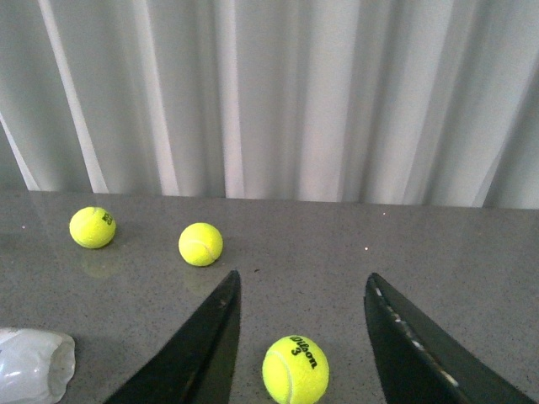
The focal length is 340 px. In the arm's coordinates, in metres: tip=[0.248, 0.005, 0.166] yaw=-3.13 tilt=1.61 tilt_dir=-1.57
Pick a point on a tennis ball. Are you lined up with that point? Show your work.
Tennis ball: pixel (295, 366)
Where the gripper would land if lowered straight down: below the picture
Gap right in the picture ~ 0.013 m
Gap up in the picture ~ 0.131 m
Picture right, in the arm's axes = (cos(yaw), sin(yaw)) = (cos(-3.13), sin(-3.13)) = (-1.000, -0.012)
Picture up, in the arm's axes = (-sin(yaw), cos(yaw)) = (0.012, -1.000)
Move = gap right * picture right + gap up * picture up = 0.013 * (-1.000, -0.012) + 0.131 * (0.012, -1.000) = (-0.011, -0.131) m
New position = tip + move = (0.248, 0.005) + (-0.011, -0.131) = (0.237, -0.126) m
Length of the move = sqrt((-0.011)**2 + (-0.131)**2) = 0.131 m
Lined up (within 0.02 m)? 0.131 >= 0.02, so no
